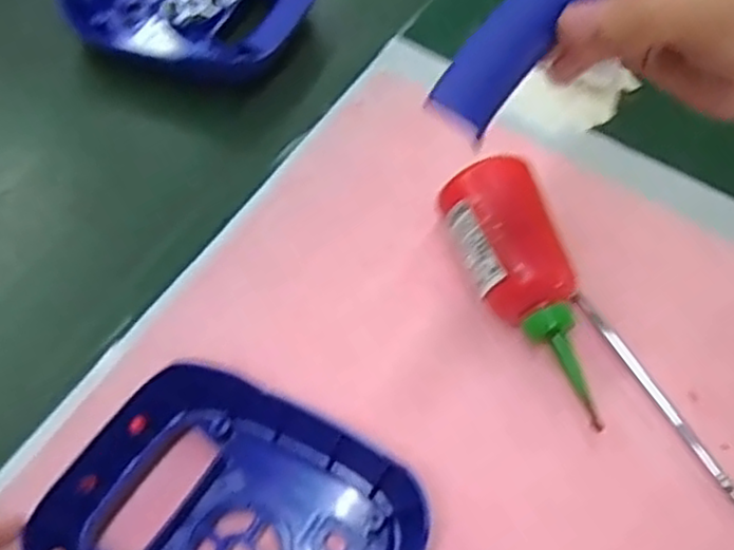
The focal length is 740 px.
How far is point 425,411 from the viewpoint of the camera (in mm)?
475

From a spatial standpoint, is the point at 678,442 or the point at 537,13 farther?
the point at 678,442

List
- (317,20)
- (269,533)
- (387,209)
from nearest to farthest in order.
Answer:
(269,533)
(387,209)
(317,20)

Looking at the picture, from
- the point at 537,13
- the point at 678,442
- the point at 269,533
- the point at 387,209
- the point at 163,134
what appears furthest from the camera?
the point at 163,134

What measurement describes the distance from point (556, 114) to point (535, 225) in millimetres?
136

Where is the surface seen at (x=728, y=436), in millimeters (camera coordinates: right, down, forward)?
(214, 96, 451)

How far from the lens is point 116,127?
570 mm

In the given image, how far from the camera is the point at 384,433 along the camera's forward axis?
1.560ft

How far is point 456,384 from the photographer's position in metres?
0.476

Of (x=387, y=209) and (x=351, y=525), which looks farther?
(x=387, y=209)

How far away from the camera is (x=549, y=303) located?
0.447 meters

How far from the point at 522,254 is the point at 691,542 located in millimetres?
185

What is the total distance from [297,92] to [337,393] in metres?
0.268

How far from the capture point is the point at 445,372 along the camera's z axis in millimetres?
478

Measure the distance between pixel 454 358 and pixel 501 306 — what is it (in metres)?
0.048

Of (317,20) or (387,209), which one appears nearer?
(387,209)

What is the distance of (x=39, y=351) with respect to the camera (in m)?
0.498

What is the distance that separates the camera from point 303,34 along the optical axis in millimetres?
627

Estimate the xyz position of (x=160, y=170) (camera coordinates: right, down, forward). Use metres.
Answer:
(-0.160, -0.081, 0.565)

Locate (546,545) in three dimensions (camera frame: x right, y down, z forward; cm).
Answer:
(10.6, 15.9, 44.5)

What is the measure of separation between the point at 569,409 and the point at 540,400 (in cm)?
1.8

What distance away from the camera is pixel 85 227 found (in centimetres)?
53.9

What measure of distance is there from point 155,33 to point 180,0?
3.6cm
